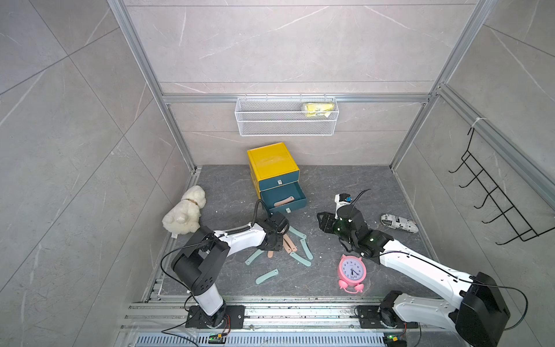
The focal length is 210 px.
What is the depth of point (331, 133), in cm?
96.5
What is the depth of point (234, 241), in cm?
53.1
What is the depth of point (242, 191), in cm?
111.9
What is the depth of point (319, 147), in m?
1.179
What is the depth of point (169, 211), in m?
0.947
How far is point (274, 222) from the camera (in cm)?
74.1
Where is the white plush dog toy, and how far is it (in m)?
(183, 218), 0.869 m
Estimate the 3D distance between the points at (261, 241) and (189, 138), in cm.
77.2
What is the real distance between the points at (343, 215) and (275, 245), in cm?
33.4
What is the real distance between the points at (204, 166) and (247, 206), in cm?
40.5
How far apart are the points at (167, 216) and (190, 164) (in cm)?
42.1
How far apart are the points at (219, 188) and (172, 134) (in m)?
0.357
